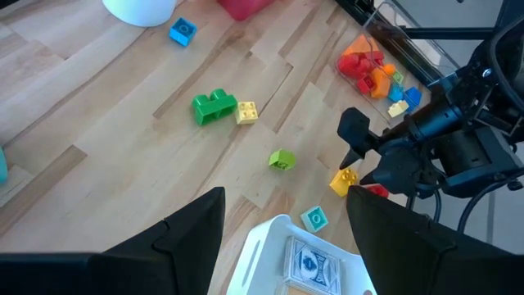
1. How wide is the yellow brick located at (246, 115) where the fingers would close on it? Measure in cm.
3.5 cm
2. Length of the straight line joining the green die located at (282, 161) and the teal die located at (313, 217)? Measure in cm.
10.6 cm
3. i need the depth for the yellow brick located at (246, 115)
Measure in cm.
43.3 cm
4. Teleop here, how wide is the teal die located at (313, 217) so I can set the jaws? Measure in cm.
3.8 cm
